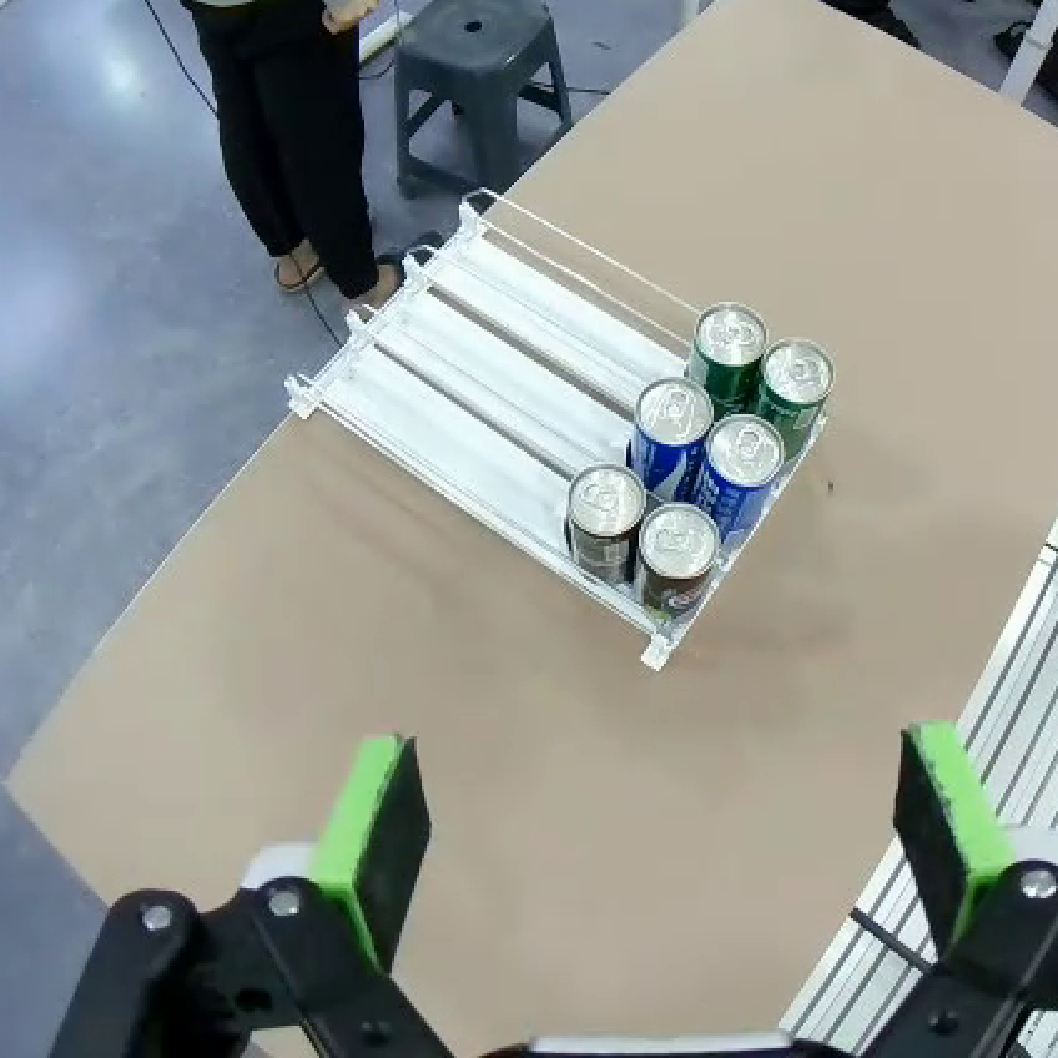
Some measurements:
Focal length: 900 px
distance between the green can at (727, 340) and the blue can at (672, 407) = 6.6cm.
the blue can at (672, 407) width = 4.4cm.
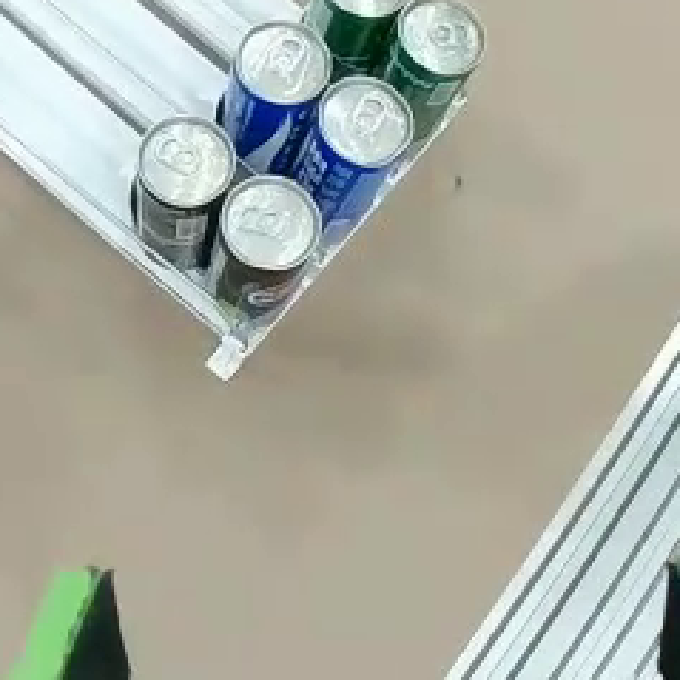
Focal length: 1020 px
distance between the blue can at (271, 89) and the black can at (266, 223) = 7.0cm.
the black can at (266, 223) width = 4.8cm.
